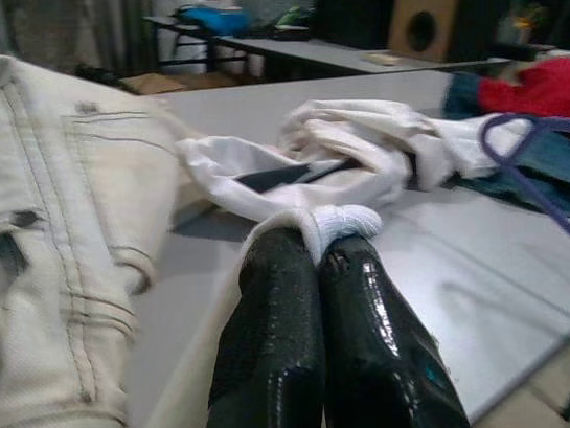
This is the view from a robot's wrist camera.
Measured from the camera, the surface at (517, 352) is 267mm away.
Looking through the camera, the surface at (259, 186) is about 359mm away.
The Euclidean distance from the surface at (259, 186) to the surface at (7, 136) measures 184mm.
Between the surface at (565, 198) and the surface at (61, 224), the nearer to the camera turns out to be the surface at (61, 224).
Of the pair the surface at (387, 207) and the surface at (475, 321), the one farther out is the surface at (387, 207).
As far as I can tell, the surface at (7, 136) is 235mm from the camera.
